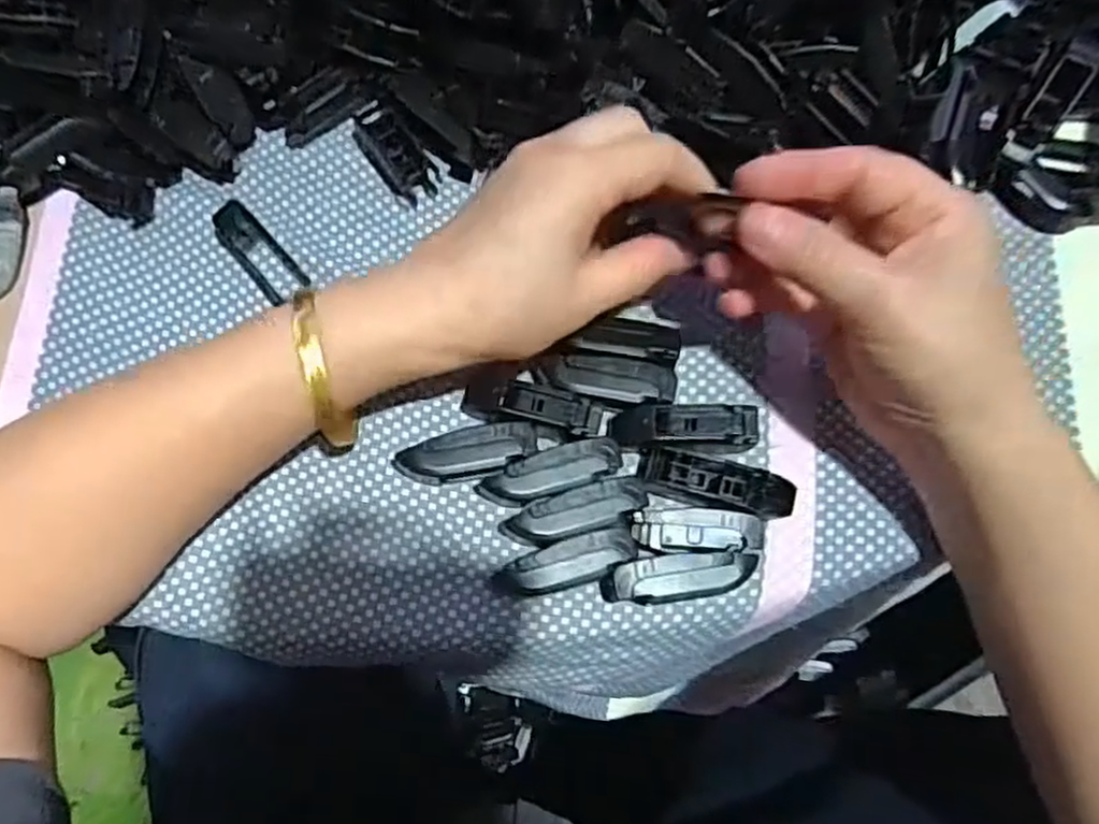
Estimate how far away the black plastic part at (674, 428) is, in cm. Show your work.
Edges: (609, 425), (759, 429)
Actual size ≈ 5.9 cm
Apparent size = √((759 − 609)² + (429 − 425)²) = 150 px
Focal length ≈ 760 px
Distance = focal length × actual size / apparent size = 760 × 5.9 / 150 = 29.9 cm
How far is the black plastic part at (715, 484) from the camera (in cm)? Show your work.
Edges: (636, 468), (795, 499)
Actual size ≈ 6.3 cm
Apparent size = √((795 − 636)² + (499 − 468)²) = 162 px
Distance = focal length × actual size / apparent size = 760 × 6.3 / 162 = 29.6 cm
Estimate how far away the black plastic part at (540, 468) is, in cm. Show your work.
Edges: (477, 494), (618, 447)
Actual size ≈ 5.9 cm
Apparent size = √((618 − 477)² + (494 − 447)²) = 149 px
Distance = focal length × actual size / apparent size = 760 × 5.9 / 149 = 30.1 cm
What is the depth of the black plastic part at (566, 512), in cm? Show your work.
Edges: (502, 533), (644, 491)
Actual size ≈ 5.8 cm
Apparent size = √((644 − 502)² + (533 − 491)²) = 148 px
Distance = focal length × actual size / apparent size = 760 × 5.8 / 148 = 29.8 cm
